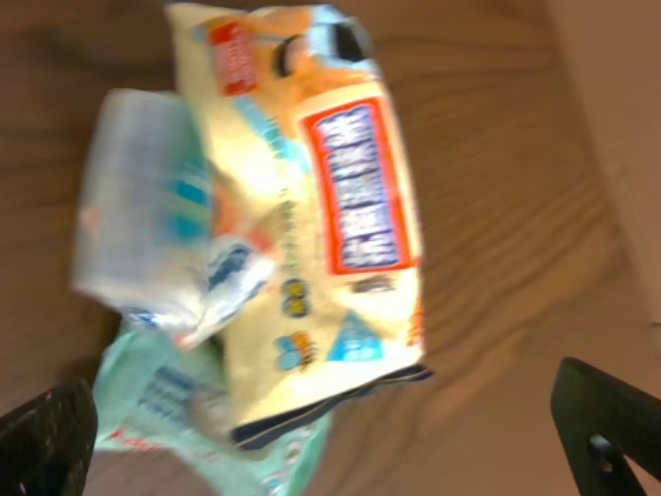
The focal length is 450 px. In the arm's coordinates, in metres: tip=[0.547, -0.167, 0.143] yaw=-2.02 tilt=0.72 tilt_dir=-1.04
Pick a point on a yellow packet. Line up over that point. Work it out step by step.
Yellow packet: pixel (317, 207)
Where the gripper would land: (202, 361)
Error right in the picture ≈ 0.052 m
Error up in the picture ≈ 0.073 m
Picture right, in the arm's axes = (cos(yaw), sin(yaw)) = (cos(-2.02), sin(-2.02)) = (-0.434, -0.901)
Picture up, in the arm's axes = (-sin(yaw), cos(yaw)) = (0.901, -0.434)
Move = error right × picture right + error up × picture up = 0.052 × (-0.434, -0.901) + 0.073 × (0.901, -0.434) = (0.043, -0.079) m
Target = tip + move = (0.547, -0.167) + (0.043, -0.079) = (0.590, -0.246) m
Distance to move = √(0.043² + (-0.079)²) = 0.090 m
Lined up to begin with (within 0.02 m)? 0.090 ≥ 0.02, so no
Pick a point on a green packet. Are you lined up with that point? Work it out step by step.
Green packet: pixel (164, 400)
Where the gripper would land: (202, 361)
Error right in the picture ≈ -0.015 m
Error up in the picture ≈ -0.015 m
Picture right, in the arm's axes = (cos(yaw), sin(yaw)) = (cos(-2.02), sin(-2.02)) = (-0.434, -0.901)
Picture up, in the arm's axes = (-sin(yaw), cos(yaw)) = (0.901, -0.434)
Move = error right × picture right + error up × picture up = -0.015 × (-0.434, -0.901) + (-0.015) × (0.901, -0.434) = (-0.007, 0.020) m
Target = tip + move = (0.547, -0.167) + (-0.007, 0.020) = (0.540, -0.147) m
Distance to move = √((-0.007)² + 0.020²) = 0.021 m
Lined up (within 0.02 m)? 0.021 ≥ 0.02, so no
